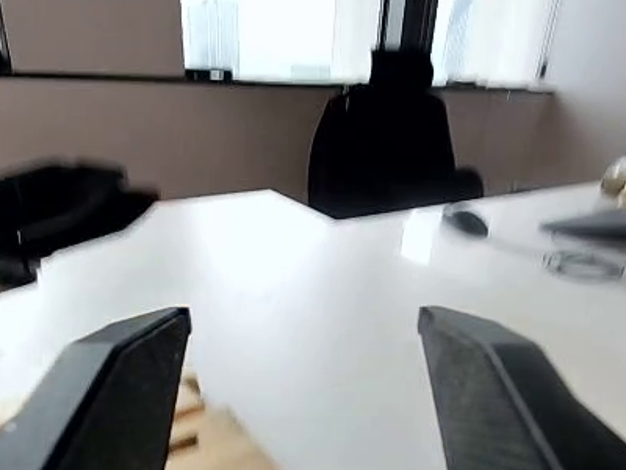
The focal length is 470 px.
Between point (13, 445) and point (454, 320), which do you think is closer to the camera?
point (13, 445)

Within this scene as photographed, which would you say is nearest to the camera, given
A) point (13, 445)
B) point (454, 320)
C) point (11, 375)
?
point (13, 445)

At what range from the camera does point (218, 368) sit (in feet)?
1.412

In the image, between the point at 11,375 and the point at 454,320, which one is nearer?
the point at 454,320

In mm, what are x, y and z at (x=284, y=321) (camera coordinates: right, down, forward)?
(-32, 96, 518)

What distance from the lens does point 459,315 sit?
0.299 feet

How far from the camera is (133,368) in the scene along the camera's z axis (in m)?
0.076

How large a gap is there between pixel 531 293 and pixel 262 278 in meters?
0.352

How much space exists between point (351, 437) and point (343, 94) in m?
1.338

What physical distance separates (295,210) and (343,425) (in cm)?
61.0

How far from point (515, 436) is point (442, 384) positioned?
2.8 cm

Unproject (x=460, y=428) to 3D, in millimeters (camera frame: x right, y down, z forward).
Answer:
(26, 34, 79)

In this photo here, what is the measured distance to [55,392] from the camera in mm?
65

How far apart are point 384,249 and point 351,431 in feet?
1.362

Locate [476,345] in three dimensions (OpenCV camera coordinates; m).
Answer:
(0.026, 0.018, 0.075)

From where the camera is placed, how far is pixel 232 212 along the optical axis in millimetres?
906

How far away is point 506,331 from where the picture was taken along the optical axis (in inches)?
3.10

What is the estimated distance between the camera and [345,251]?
727 millimetres

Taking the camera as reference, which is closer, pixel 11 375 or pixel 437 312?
pixel 437 312

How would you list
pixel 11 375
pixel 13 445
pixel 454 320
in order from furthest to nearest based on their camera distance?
pixel 11 375 → pixel 454 320 → pixel 13 445

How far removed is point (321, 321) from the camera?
521 millimetres

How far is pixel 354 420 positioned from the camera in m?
0.369
